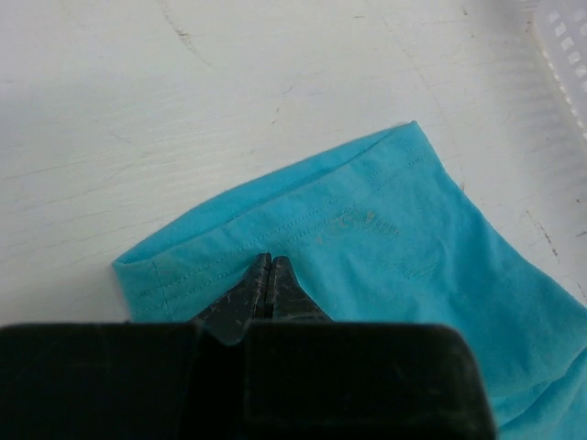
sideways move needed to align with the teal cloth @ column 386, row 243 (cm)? 5.3 cm right
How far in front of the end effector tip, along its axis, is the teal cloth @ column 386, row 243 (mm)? 20 mm
